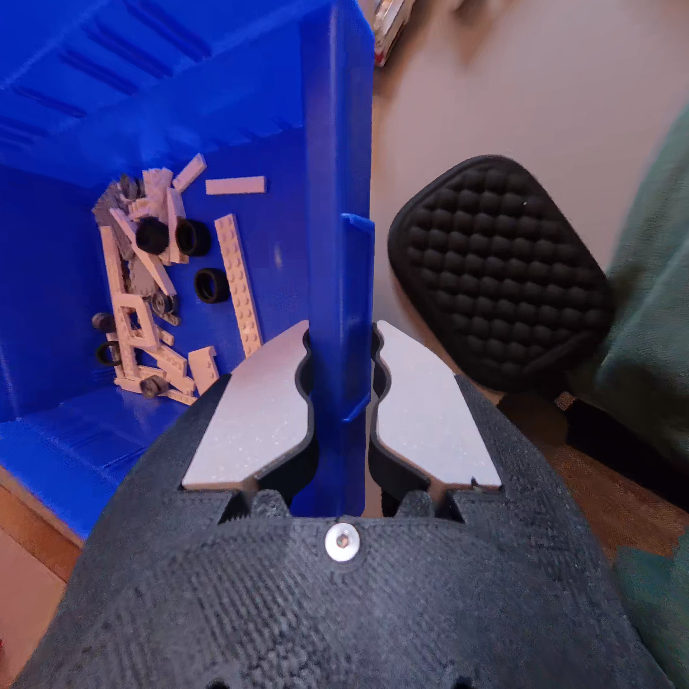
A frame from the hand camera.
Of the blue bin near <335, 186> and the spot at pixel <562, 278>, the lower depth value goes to the blue bin near <335, 186>.
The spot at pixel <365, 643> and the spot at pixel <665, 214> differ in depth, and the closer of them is the spot at pixel <365, 643>.
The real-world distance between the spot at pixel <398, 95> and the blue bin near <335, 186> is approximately 22.4 centimetres.
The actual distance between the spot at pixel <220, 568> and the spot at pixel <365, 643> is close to 2.4 centimetres.
